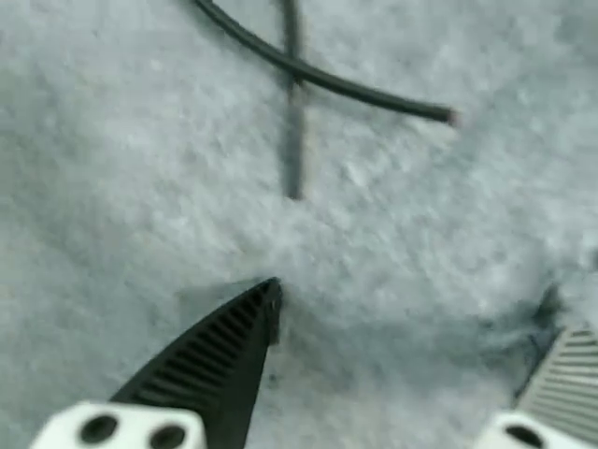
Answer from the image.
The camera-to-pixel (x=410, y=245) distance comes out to 4.1 inches.
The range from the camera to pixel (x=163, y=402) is 3.2 inches.
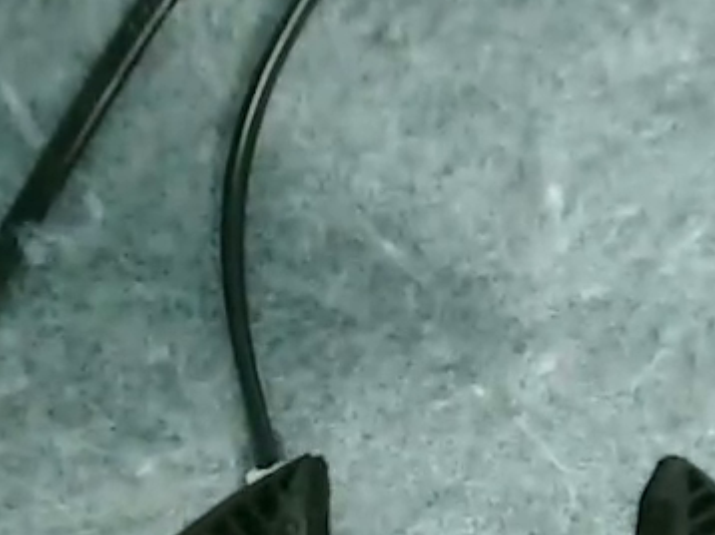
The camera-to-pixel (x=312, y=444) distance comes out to 6.1 inches.
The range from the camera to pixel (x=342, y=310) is 6.1 inches.
